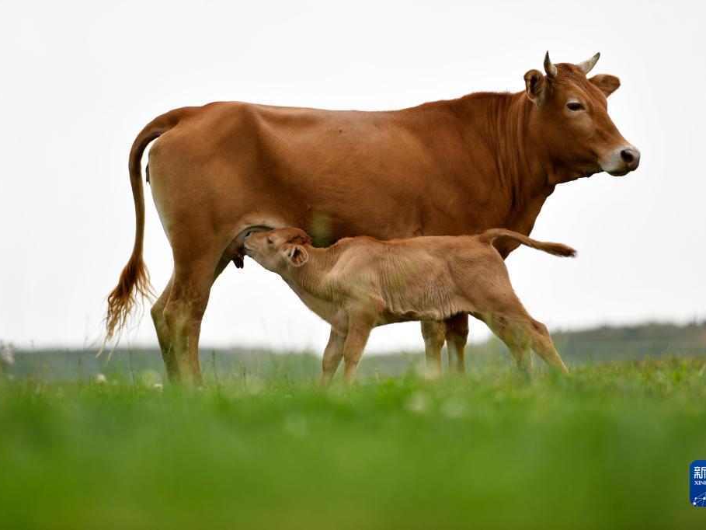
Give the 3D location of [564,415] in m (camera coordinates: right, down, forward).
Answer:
(1.05, 0.74, 10.21)

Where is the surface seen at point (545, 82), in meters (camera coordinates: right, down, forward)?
(1.79, -1.69, 19.13)

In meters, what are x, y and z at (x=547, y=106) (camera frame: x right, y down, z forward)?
(1.83, -1.50, 19.41)

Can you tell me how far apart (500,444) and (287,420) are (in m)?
1.57

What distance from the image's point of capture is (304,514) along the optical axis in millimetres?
6934

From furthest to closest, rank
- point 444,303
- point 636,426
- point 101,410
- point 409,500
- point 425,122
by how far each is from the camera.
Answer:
point 425,122 > point 444,303 > point 101,410 > point 636,426 > point 409,500

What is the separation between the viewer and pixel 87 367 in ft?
55.9

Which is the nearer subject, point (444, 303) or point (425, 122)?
point (444, 303)

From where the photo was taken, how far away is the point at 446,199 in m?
18.9

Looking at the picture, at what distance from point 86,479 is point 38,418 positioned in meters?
2.58

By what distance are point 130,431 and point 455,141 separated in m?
10.3

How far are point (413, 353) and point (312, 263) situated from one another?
1.11 meters

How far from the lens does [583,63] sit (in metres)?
20.4

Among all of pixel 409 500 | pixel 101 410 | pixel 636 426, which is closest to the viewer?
pixel 409 500

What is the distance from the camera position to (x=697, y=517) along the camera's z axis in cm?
718

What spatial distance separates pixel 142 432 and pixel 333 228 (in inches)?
349

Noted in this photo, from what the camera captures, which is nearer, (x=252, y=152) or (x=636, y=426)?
(x=636, y=426)

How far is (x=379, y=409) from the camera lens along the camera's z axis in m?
10.9

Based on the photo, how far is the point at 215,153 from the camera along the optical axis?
17552 millimetres

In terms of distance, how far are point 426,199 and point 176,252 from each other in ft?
7.97

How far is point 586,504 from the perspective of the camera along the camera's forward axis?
734 cm

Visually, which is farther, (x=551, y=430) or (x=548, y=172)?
(x=548, y=172)

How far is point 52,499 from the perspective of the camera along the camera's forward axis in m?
7.23
